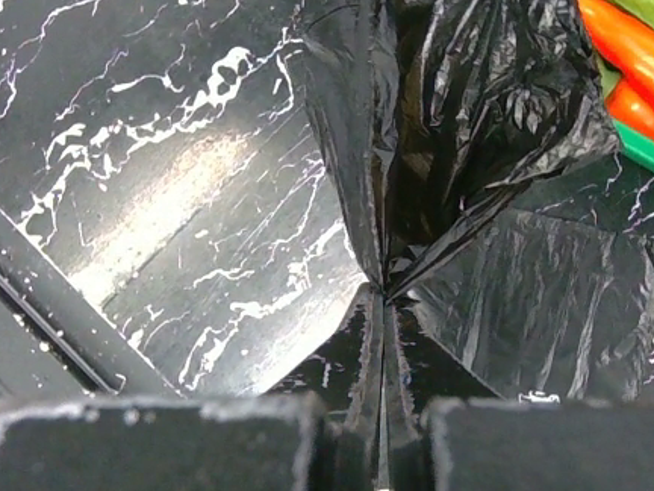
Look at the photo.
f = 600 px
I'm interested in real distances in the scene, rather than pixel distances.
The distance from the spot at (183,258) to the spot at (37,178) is 12.0 cm.
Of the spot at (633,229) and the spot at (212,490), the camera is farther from the spot at (633,229).
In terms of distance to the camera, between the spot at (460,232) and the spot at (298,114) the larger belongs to the spot at (298,114).
